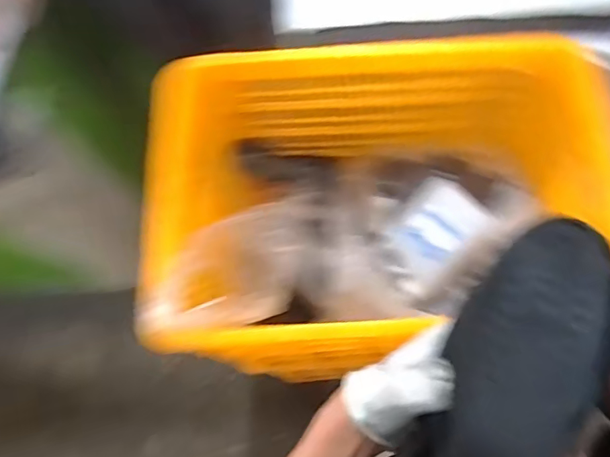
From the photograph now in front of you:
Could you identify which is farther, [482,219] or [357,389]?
[482,219]

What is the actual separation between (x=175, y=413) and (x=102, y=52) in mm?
948

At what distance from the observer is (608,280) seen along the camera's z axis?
252 mm

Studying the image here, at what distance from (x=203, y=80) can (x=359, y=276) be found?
1.191 feet

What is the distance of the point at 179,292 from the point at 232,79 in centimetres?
33.5

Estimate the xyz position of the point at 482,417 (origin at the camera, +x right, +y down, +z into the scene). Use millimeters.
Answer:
(100, 106, 266)

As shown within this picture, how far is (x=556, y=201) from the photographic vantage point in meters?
0.740

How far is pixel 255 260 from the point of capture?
0.720m

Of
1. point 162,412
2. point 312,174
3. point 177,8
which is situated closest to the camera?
point 312,174

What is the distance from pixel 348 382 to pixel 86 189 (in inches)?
38.26

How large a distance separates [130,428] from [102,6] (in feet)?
3.449

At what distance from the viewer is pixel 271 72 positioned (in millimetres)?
796

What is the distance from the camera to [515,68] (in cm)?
71.6

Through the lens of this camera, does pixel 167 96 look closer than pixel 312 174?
Yes

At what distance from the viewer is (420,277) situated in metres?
0.834

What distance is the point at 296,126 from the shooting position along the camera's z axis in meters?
0.883

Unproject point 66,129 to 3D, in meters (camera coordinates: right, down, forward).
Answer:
(-0.468, -0.200, 1.113)

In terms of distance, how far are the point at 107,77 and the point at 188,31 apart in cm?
19.9

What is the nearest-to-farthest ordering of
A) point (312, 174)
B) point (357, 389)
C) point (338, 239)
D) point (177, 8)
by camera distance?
point (357, 389), point (338, 239), point (312, 174), point (177, 8)

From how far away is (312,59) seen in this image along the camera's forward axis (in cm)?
79.8

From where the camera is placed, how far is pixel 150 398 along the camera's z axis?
4.839 feet

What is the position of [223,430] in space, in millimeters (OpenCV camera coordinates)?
(-191, 505, 1294)

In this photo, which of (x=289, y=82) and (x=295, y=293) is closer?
(x=295, y=293)
